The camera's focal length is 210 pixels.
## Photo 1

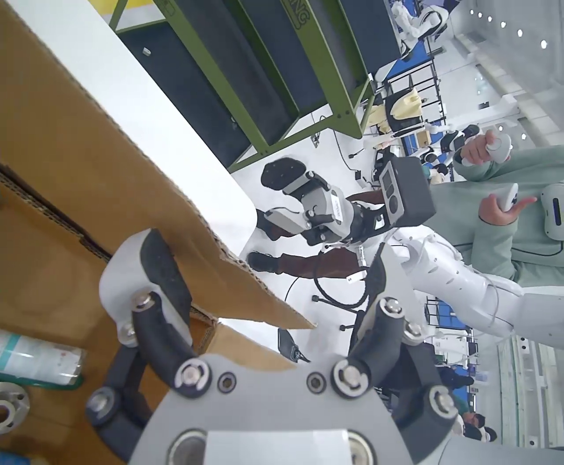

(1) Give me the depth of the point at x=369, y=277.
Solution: 11.2 cm.
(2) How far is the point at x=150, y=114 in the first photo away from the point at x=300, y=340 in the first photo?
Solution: 166.5 cm.
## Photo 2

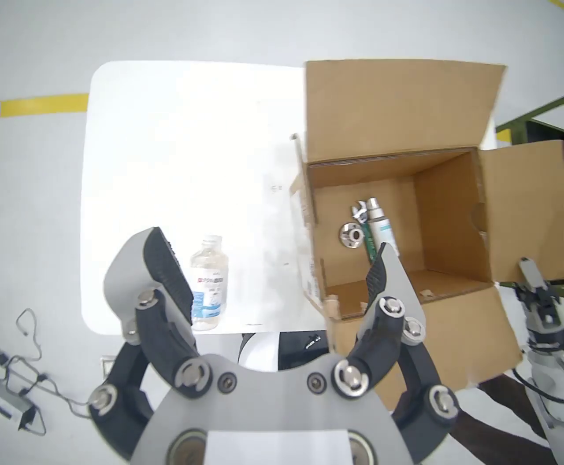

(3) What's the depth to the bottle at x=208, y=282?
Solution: 38.2 cm.
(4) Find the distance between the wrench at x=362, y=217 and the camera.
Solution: 42.9 cm.
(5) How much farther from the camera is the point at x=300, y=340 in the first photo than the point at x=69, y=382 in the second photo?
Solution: 62.8 cm.
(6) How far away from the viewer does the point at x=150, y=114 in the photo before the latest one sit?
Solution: 33.8 cm.
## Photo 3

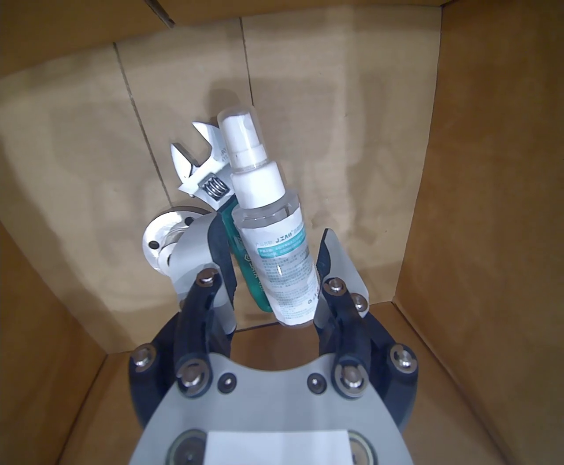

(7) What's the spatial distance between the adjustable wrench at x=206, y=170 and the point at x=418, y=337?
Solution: 21.4 cm.
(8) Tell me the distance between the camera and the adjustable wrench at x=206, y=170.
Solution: 12.2 cm.
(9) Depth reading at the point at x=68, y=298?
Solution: 14.8 cm.
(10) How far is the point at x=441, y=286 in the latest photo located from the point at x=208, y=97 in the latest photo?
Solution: 19.6 cm.
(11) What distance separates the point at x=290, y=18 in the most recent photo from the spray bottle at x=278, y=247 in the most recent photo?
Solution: 11.9 cm.
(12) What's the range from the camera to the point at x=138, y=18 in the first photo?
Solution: 89.5 cm.
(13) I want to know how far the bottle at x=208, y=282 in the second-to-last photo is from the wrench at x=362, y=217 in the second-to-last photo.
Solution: 32.8 cm.
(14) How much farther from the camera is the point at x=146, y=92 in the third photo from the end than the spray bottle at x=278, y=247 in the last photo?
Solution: 22.7 cm.
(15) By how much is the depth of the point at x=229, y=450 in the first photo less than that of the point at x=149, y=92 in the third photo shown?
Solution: 5.9 cm.
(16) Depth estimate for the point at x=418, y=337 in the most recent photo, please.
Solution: 17.6 cm.
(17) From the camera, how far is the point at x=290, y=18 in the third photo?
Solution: 10.2 cm.
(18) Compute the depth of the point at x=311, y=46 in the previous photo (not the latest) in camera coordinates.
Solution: 114.8 cm.
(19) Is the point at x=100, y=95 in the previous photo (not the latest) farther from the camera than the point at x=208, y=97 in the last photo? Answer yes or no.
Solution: Yes.
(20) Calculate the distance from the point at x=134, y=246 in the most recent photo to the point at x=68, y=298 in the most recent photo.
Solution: 7.5 cm.
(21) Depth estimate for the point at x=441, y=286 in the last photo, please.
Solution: 14.7 cm.
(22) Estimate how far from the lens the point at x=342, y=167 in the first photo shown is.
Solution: 248.3 cm.
